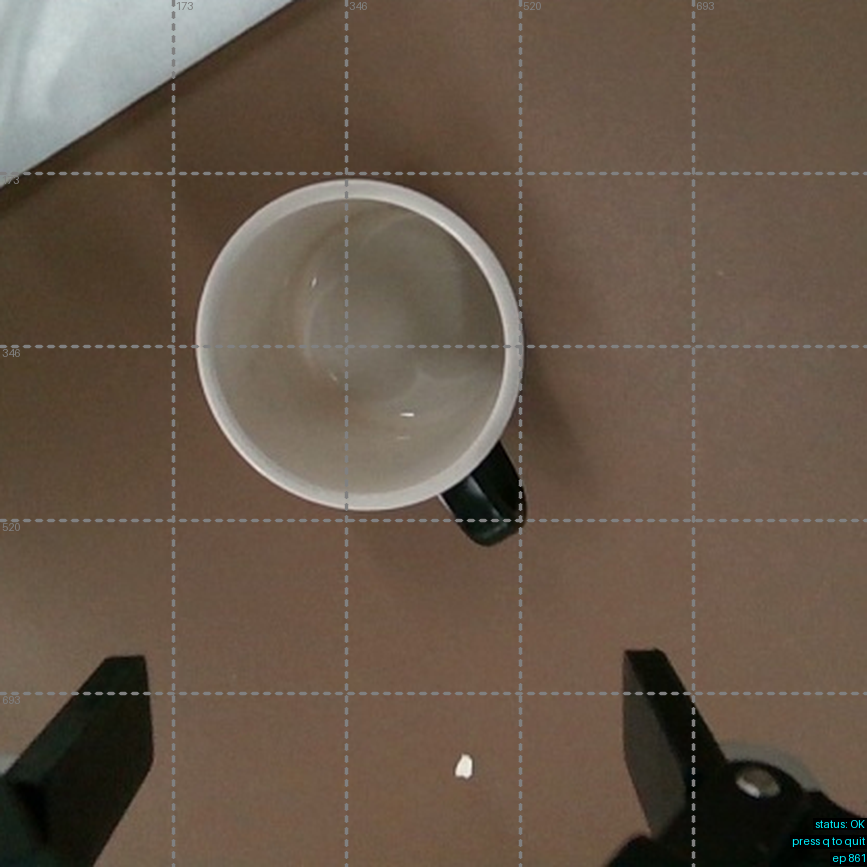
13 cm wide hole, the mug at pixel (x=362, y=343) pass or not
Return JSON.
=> {"estimate": true}
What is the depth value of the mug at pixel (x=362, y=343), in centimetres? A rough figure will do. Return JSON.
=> {"estimate_cm": 32}
